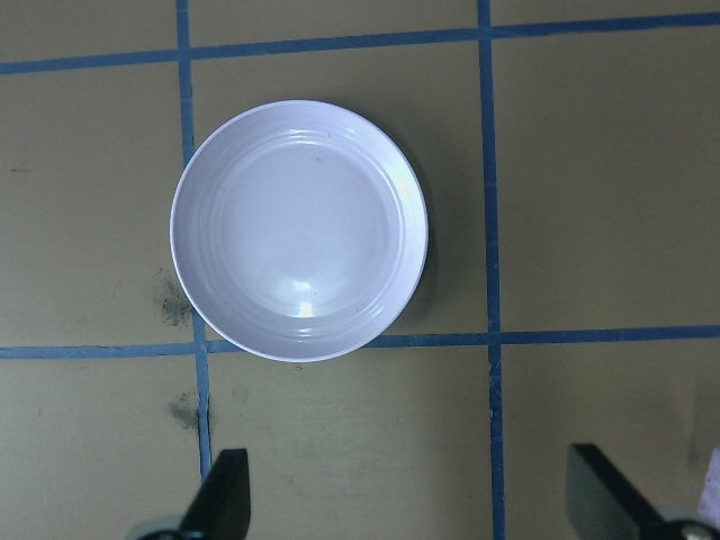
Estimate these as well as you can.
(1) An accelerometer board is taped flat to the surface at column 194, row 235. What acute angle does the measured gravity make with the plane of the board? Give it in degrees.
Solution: 54
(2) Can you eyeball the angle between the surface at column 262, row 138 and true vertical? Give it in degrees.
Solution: 57
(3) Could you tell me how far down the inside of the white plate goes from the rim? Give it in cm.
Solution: 2.3
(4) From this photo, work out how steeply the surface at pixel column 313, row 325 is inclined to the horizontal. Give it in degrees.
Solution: 25
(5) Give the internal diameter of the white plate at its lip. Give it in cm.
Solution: 18.9
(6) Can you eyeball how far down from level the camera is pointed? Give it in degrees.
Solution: 84
